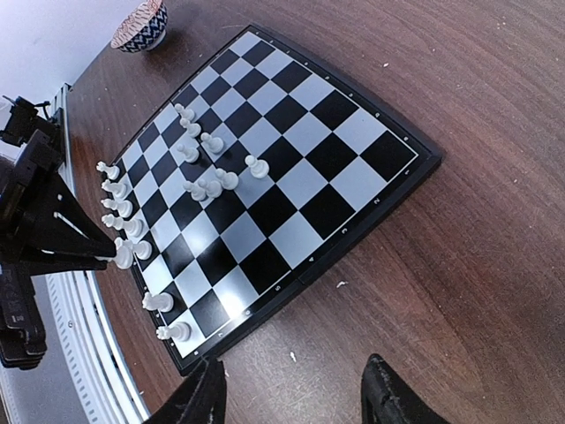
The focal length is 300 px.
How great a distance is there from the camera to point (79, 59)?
56.3 centimetres

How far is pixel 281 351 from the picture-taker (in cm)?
22.0

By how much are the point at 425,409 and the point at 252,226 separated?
0.198 meters

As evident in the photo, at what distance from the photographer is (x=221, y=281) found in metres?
0.238

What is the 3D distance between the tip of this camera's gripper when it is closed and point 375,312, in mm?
129

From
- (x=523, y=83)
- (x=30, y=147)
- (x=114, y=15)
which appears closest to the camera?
(x=30, y=147)

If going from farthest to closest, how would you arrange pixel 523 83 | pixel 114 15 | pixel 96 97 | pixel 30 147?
pixel 114 15 → pixel 96 97 → pixel 523 83 → pixel 30 147

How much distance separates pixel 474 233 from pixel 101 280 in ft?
1.304

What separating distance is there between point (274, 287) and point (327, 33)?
272 mm

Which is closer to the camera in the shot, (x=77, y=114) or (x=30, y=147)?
(x=30, y=147)

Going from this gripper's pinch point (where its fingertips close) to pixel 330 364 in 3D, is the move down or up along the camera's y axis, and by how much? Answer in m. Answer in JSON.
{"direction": "down", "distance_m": 0.062}

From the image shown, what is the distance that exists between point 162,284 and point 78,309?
0.192 meters

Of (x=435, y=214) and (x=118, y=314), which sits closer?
(x=435, y=214)

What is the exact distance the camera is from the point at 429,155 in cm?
20.3

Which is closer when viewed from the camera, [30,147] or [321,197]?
[30,147]

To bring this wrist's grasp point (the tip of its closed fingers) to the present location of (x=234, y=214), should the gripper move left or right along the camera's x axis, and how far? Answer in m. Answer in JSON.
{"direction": "left", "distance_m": 0.046}

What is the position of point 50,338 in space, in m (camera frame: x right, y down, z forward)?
(-0.366, 0.200, 0.334)

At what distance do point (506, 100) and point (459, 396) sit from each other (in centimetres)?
24.4

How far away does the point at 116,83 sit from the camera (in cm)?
44.7

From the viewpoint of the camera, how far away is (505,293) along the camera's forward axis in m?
0.170

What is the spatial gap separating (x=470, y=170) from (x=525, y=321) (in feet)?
0.406

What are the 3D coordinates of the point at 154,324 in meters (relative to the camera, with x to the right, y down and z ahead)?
(-0.127, 0.109, 0.252)

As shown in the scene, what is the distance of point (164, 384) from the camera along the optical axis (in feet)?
0.816

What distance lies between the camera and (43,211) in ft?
0.468

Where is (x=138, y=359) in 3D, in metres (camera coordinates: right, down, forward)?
(-0.160, 0.162, 0.268)

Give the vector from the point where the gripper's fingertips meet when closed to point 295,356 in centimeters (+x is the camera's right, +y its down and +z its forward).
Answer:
(0.5, 6.0, 12.3)

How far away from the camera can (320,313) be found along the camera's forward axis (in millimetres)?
218
